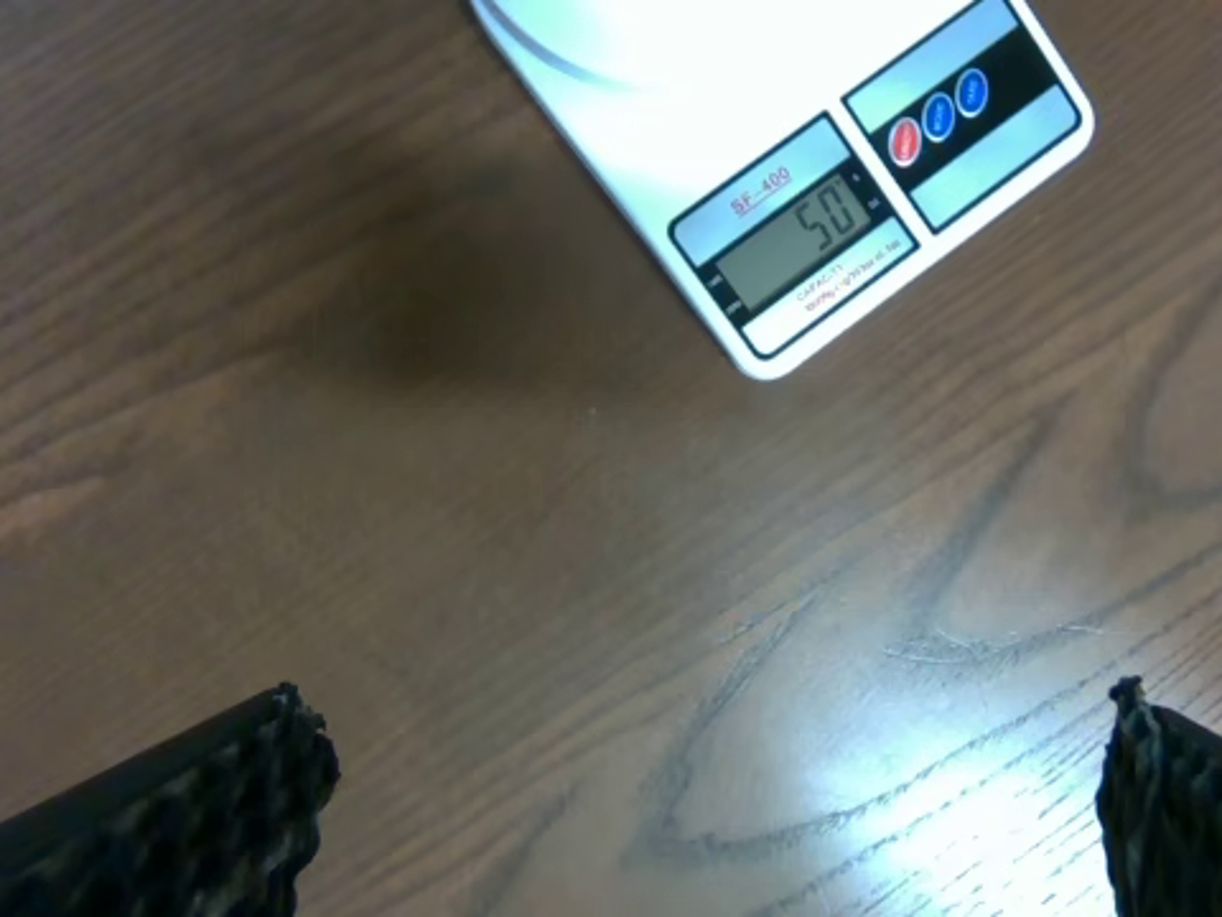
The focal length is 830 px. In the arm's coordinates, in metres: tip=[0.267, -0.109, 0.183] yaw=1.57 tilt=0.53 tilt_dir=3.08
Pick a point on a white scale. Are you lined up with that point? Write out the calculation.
White scale: pixel (810, 136)
Going straight down, the gripper lands at: (699, 600)
Gap right in the image: about 0.035 m
Gap up in the image: about 0.154 m
Image right, in the arm's axes = (cos(yaw), sin(yaw)) = (cos(1.57), sin(1.57)) = (0.001, 1.000)
Image up, in the arm's axes = (-sin(yaw), cos(yaw)) = (-1.000, 0.001)
Move = gap right * image right + gap up * image up = 0.035 * (0.001, 1.000) + 0.154 * (-1.000, 0.001) = (-0.154, 0.035) m
Target = tip + move = (0.267, -0.109) + (-0.154, 0.035) = (0.113, -0.074) m
Length of the move = sqrt((-0.154)^2 + 0.035^2) = 0.158 m
Lined up (within 0.02 m)? 0.158 >= 0.02, so no
